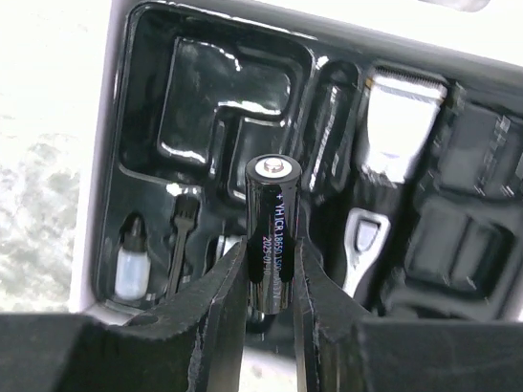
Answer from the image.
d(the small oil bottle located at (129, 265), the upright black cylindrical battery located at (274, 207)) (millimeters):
158
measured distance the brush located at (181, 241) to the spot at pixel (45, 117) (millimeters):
151
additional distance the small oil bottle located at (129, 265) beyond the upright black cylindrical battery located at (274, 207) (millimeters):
124
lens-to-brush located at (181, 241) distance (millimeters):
239
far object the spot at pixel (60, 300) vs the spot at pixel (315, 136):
spot at pixel (60, 300)
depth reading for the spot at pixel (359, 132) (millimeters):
214
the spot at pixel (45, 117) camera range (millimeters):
292
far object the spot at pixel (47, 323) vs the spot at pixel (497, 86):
spot at pixel (497, 86)
